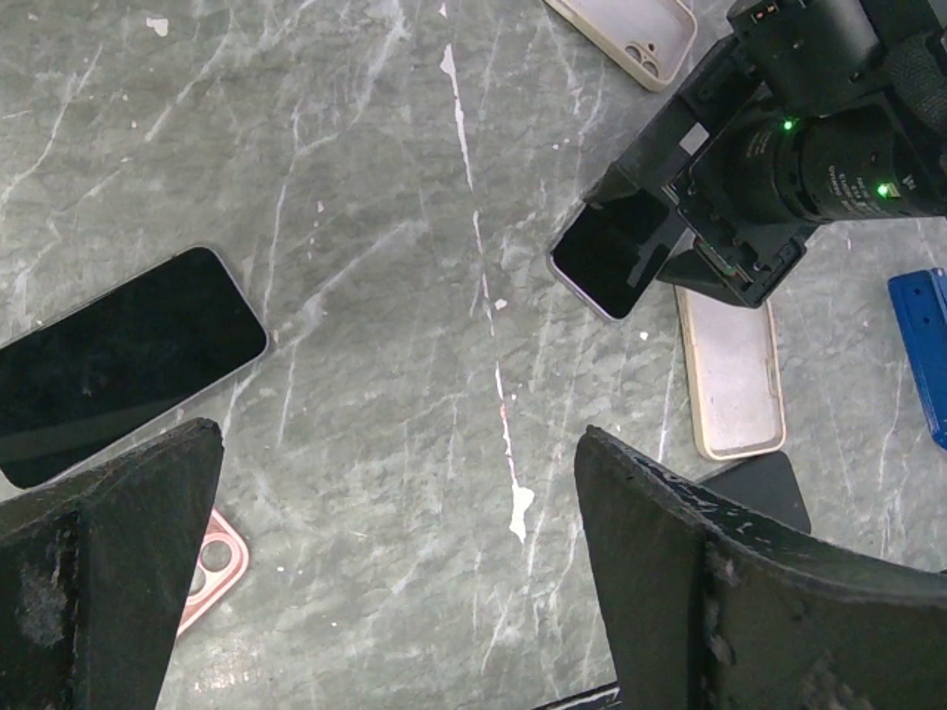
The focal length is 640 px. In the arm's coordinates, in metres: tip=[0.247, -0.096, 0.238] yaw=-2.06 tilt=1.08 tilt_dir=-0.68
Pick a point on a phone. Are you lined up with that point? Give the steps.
Phone: pixel (55, 395)
Where the gripper would land if lowered straight down: (275, 448)
Error right in the picture: about -0.112 m
Error up in the picture: about 0.024 m
Picture right, in the arm's axes = (cos(yaw), sin(yaw)) = (cos(-2.06), sin(-2.06)) = (-0.470, -0.883)
Picture up, in the arm's axes = (-sin(yaw), cos(yaw)) = (0.883, -0.470)
Move = error right * picture right + error up * picture up = -0.112 * (-0.470, -0.883) + 0.024 * (0.883, -0.470) = (0.074, 0.088) m
Goal = tip + move = (0.247, -0.096) + (0.074, 0.088) = (0.321, -0.008) m
Length of the move = sqrt(0.074^2 + 0.088^2) = 0.115 m
Lined up (within 0.02 m)? 0.115 >= 0.02, so no
